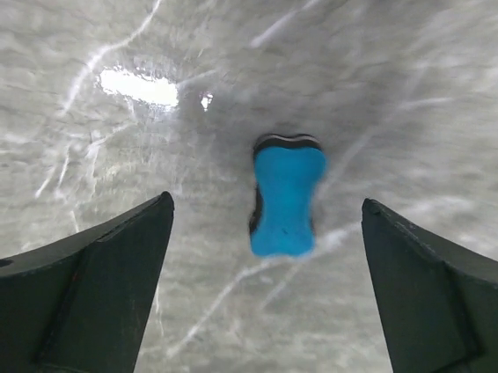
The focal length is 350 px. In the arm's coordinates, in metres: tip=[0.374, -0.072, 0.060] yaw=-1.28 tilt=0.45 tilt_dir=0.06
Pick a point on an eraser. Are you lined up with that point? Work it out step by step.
Eraser: pixel (283, 195)
Where the gripper would land: (262, 173)
Error right in the picture: about 0.011 m
Error up in the picture: about -0.014 m
Picture right, in the arm's axes = (cos(yaw), sin(yaw)) = (cos(-1.28), sin(-1.28)) = (0.287, -0.958)
Picture up, in the arm's axes = (-sin(yaw), cos(yaw)) = (0.958, 0.287)
Move = error right * picture right + error up * picture up = 0.011 * (0.287, -0.958) + (-0.014) * (0.958, 0.287) = (-0.010, -0.015) m
New position = tip + move = (0.374, -0.072) + (-0.010, -0.015) = (0.364, -0.087) m
Length of the move = sqrt((-0.010)^2 + (-0.015)^2) = 0.018 m
Lined up (within 0.02 m)? 0.018 < 0.02, so yes
